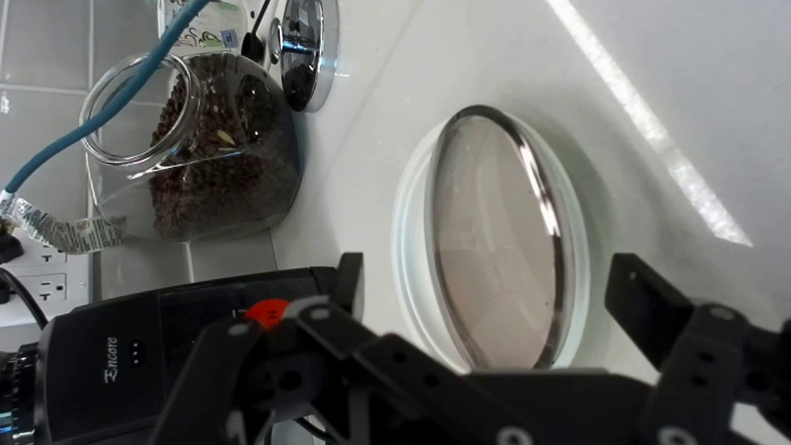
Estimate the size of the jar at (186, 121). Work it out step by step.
True span ≈ 20.0 cm
Edges: (177, 57), (205, 239)
Apparent span = √((205 - 177)² + (239 - 57)²) = 184 px
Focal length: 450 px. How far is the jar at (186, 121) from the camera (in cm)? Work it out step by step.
Distance = focal length · true span / apparent span = 450 · 20.0 / 184 = 48.9 cm
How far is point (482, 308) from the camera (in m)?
0.236
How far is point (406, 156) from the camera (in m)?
0.315
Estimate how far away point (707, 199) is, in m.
0.152
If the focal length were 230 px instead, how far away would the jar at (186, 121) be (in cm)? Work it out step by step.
Distance = focal length · true span / apparent span = 230 · 20.0 / 184 = 25.0 cm
